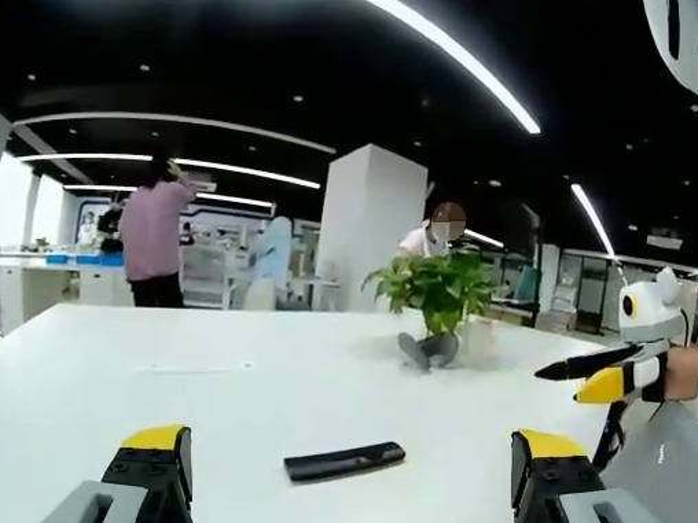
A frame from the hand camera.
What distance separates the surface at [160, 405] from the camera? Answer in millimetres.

332 mm

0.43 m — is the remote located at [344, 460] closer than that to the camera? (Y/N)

Y

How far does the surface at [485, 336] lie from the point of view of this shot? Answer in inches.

28.1 in

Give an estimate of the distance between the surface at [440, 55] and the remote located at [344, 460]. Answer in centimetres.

232.8 cm

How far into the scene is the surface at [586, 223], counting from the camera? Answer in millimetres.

3597 mm

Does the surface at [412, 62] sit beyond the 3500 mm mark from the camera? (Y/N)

N

